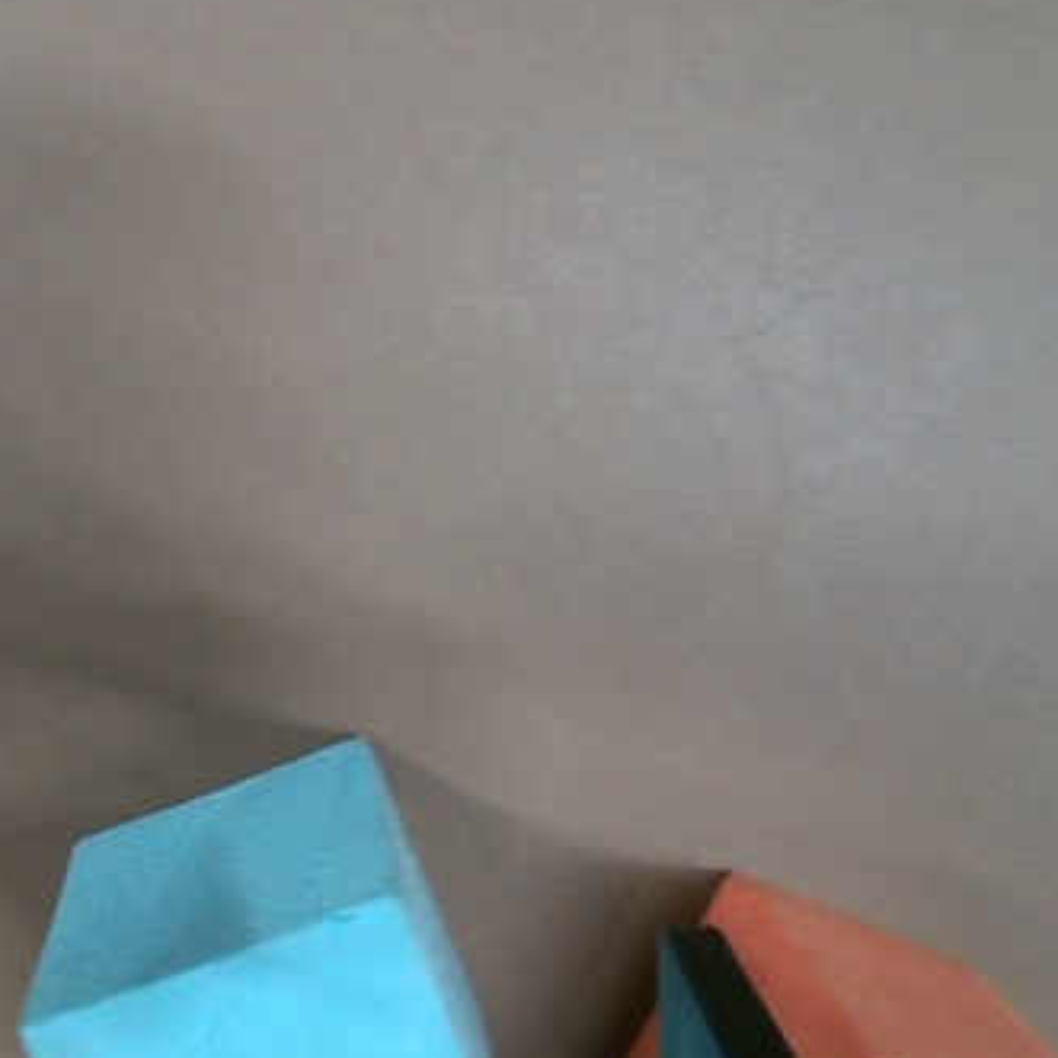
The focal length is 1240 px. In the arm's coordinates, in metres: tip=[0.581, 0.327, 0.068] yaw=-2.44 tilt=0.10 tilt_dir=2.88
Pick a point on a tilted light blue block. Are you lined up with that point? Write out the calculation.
Tilted light blue block: pixel (273, 1034)
Going straight down, the gripper lands at: (299, 790)
Error right in the picture ≈ -0.004 m
Error up in the picture ≈ -0.022 m
Picture right, in the arm's axes = (cos(yaw), sin(yaw)) = (cos(-2.44), sin(-2.44)) = (-0.764, -0.645)
Picture up, in the arm's axes = (-sin(yaw), cos(yaw)) = (0.645, -0.764)
Move = error right × picture right + error up × picture up = -0.004 × (-0.764, -0.645) + (-0.022) × (0.645, -0.764) = (-0.011, 0.019) m
Goal = tip + move = (0.581, 0.327) + (-0.011, 0.019) = (0.570, 0.346) m
Distance to move = √((-0.011)² + 0.019²) = 0.022 m
Lined up (within 0.02 m)? 0.022 ≥ 0.02, so no
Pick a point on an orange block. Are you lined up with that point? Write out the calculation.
Orange block: pixel (855, 1040)
Going straight down, the gripper lands at: (299, 790)
Error right in the picture ≈ 0.088 m
Error up in the picture ≈ -0.034 m
Picture right, in the arm's axes = (cos(yaw), sin(yaw)) = (cos(-2.44), sin(-2.44)) = (-0.764, -0.645)
Picture up, in the arm's axes = (-sin(yaw), cos(yaw)) = (0.645, -0.764)
Move = error right × picture right + error up × picture up = 0.088 × (-0.764, -0.645) + (-0.034) × (0.645, -0.764) = (-0.089, -0.031) m
Goal = tip + move = (0.581, 0.327) + (-0.089, -0.031) = (0.492, 0.296) m
Distance to move = √((-0.089)² + (-0.031)²) = 0.094 m
Lined up (within 0.02 m)? 0.094 ≥ 0.02, so no
